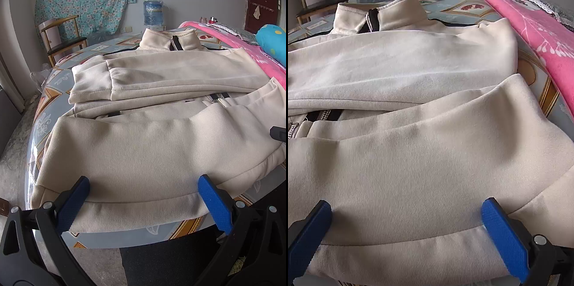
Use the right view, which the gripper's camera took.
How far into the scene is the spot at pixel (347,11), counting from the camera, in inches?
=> It's roughly 10.1 in from the lens.
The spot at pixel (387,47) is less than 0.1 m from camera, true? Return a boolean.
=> false
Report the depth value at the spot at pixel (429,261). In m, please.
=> About 0.092 m from the camera.
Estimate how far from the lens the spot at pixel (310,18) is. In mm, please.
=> About 1044 mm.
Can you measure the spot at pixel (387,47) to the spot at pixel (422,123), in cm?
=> Just about 14.8 cm.
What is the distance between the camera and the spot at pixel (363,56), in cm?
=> Its depth is about 21.4 cm.
